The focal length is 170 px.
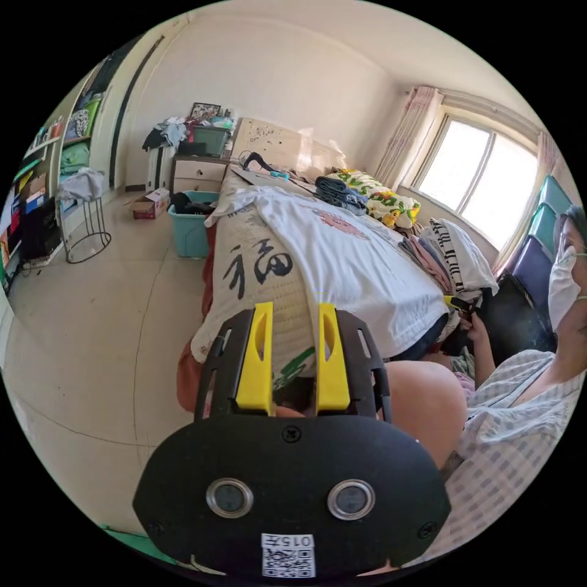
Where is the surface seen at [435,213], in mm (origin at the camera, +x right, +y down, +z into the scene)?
(2003, -1226, 1778)

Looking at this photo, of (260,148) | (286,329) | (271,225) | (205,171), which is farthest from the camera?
(260,148)

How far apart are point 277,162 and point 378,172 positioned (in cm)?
175.7

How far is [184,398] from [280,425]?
480 mm

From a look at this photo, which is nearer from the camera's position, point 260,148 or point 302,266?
point 302,266

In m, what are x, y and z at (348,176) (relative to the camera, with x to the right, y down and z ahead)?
(0.729, -1.661, 1.916)

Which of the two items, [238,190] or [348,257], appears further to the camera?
[238,190]

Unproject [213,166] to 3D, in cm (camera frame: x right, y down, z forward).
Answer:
(-97.8, -158.4, 155.4)

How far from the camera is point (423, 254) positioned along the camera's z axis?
819 mm

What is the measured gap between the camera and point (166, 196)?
4.717 ft

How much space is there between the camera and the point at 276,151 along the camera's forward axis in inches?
82.15

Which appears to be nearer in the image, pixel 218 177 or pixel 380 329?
pixel 380 329

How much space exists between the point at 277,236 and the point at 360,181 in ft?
7.434

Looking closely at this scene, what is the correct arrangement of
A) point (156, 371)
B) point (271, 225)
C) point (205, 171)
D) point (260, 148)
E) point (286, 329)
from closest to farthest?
point (286, 329) → point (271, 225) → point (156, 371) → point (205, 171) → point (260, 148)

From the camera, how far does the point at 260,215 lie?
433 mm

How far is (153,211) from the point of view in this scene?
1251 mm

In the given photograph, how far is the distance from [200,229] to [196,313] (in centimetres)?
54.8

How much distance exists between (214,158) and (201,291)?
6.223 feet

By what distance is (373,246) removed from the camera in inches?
22.68

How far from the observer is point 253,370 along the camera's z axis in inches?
2.88

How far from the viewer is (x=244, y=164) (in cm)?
156.3

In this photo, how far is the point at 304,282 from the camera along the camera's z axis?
0.257 meters

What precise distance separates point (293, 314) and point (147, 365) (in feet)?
2.473
